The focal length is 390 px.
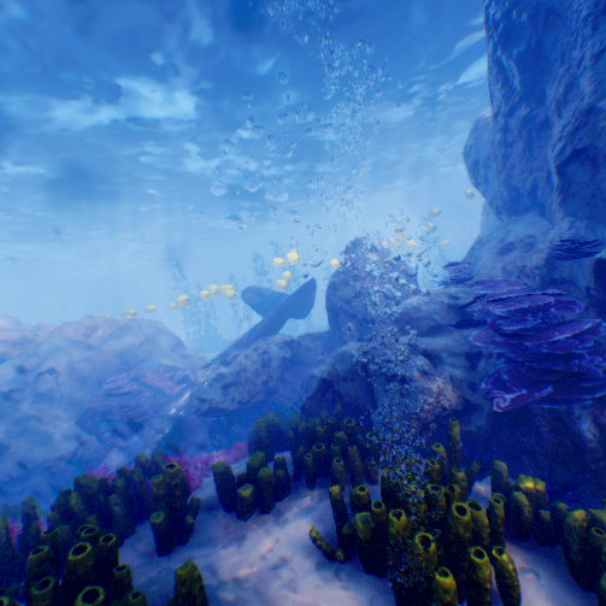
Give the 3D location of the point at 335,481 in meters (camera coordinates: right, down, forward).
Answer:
(0.36, 1.86, 4.23)

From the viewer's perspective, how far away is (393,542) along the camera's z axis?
2.81 m

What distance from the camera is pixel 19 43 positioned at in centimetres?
1170

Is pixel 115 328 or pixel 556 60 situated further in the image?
pixel 115 328

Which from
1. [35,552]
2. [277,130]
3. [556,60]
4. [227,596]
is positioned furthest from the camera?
[277,130]

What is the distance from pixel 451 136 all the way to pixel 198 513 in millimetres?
28060

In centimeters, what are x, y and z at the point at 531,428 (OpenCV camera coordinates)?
(300, 161, 499)

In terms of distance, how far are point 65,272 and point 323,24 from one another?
61496mm

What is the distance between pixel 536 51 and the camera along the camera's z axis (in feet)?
22.8

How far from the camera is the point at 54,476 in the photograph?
11581 mm

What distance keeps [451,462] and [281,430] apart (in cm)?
321

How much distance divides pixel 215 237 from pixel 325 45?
132 ft

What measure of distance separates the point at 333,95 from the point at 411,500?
60.8ft

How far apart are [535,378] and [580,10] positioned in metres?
5.90

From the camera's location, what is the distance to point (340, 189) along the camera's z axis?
36173 millimetres

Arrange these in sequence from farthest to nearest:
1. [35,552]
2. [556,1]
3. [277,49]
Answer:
1. [277,49]
2. [556,1]
3. [35,552]

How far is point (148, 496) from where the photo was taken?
4.72 meters

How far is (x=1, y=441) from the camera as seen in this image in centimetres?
1158

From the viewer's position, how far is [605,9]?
514 centimetres

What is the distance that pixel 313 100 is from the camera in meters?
17.8

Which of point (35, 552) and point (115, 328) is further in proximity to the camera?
point (115, 328)

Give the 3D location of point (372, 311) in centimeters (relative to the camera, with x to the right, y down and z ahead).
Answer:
(191, 19, 1029)

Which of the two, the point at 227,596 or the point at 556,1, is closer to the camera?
the point at 227,596
